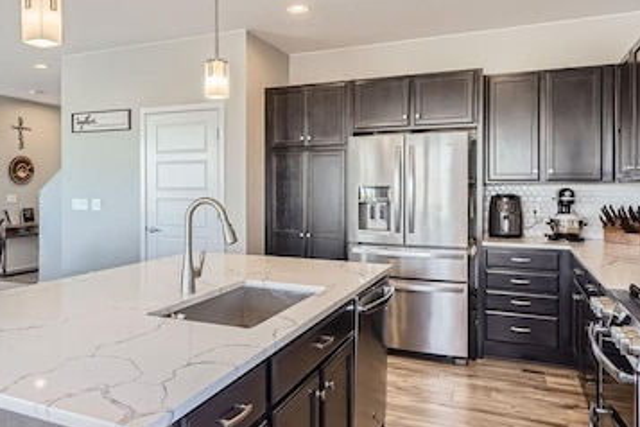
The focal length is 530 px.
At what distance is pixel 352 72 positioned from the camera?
5.27m

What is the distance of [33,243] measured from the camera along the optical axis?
319 inches

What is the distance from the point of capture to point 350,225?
4.56 m

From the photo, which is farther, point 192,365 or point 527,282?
point 527,282

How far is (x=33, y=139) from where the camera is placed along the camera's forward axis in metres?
8.19

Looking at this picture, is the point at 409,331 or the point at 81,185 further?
the point at 81,185

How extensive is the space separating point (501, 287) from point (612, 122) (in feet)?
4.94

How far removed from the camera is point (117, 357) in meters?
1.37

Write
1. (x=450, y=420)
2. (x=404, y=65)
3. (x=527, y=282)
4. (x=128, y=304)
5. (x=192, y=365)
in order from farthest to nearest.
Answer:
(x=404, y=65)
(x=527, y=282)
(x=450, y=420)
(x=128, y=304)
(x=192, y=365)

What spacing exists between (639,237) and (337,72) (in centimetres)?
284

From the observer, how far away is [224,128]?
15.3 ft

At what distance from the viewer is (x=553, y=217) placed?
4796mm

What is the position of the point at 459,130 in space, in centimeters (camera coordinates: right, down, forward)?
(111, -69, 451)

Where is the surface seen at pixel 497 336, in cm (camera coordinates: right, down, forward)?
(135, 94, 448)

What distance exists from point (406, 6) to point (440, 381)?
9.04ft

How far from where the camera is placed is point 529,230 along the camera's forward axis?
494 cm

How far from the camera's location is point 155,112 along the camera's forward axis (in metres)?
4.87

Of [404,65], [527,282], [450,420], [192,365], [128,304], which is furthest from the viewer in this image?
[404,65]

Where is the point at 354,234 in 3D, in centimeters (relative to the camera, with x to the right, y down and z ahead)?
(26, 16, 455)

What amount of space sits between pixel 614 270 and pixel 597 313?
69cm

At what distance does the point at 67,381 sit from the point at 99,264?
4528 millimetres

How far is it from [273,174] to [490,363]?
2.36m

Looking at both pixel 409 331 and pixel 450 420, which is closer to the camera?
pixel 450 420
